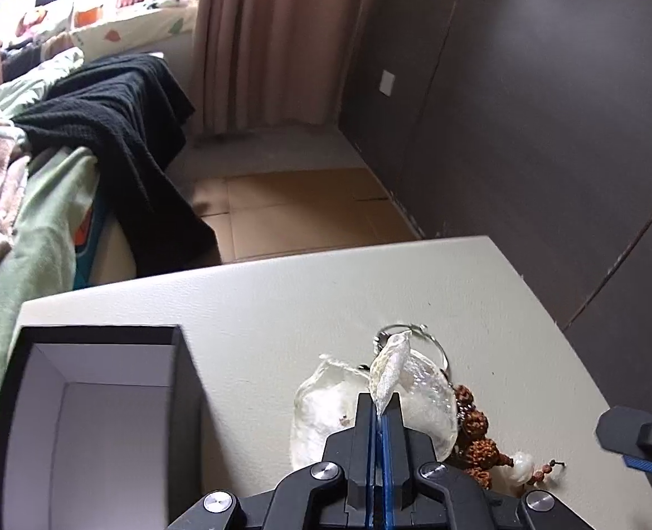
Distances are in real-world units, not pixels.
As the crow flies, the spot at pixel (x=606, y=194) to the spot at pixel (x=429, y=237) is 580 millimeters.
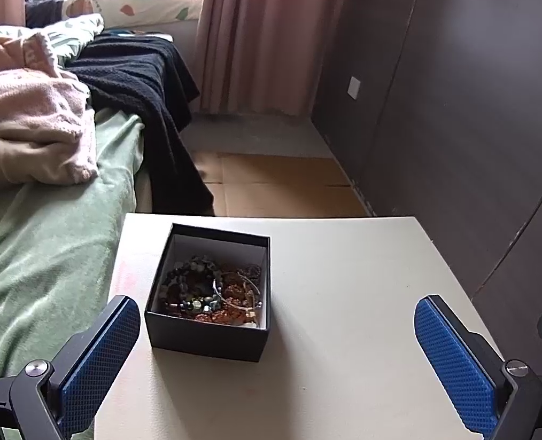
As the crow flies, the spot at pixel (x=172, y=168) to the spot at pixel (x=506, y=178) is 831 millimeters.
